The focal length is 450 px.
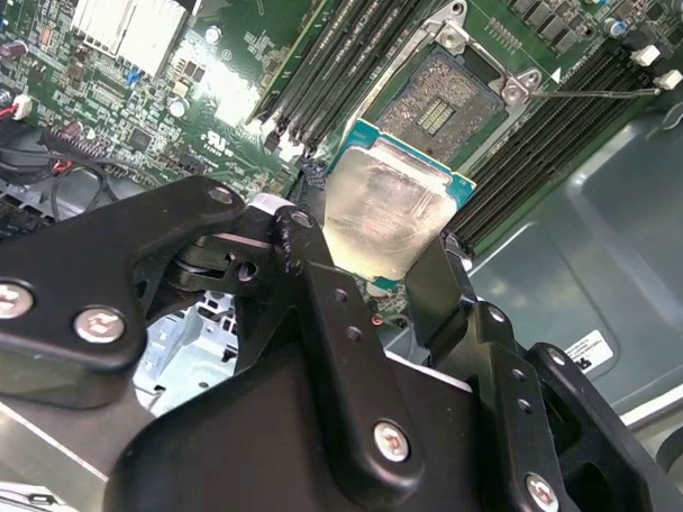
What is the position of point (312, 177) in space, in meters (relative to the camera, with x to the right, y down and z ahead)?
(-0.009, -0.025, 0.140)

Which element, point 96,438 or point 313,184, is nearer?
point 96,438

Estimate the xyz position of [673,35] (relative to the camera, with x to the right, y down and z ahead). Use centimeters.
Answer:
(16.9, -11.3, 22.2)

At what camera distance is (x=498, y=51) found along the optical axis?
22.8 centimetres

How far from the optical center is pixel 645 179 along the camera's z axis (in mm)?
227

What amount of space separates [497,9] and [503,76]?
0.109ft

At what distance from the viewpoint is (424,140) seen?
10.06 inches

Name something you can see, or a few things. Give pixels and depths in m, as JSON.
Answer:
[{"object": "thin locking lever", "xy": [600, 92], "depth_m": 0.234}, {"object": "cpu", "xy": [386, 208], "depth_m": 0.144}]

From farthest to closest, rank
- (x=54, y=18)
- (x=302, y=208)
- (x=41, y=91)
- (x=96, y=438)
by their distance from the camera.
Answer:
(x=41, y=91) > (x=54, y=18) > (x=302, y=208) > (x=96, y=438)

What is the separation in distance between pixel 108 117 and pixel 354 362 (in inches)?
9.73

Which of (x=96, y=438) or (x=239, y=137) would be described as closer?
(x=96, y=438)

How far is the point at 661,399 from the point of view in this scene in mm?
160

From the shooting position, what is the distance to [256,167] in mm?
272

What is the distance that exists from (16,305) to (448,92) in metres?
0.23

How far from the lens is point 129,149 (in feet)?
0.87

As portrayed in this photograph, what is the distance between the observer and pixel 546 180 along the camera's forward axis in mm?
267

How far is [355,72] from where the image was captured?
0.772 ft
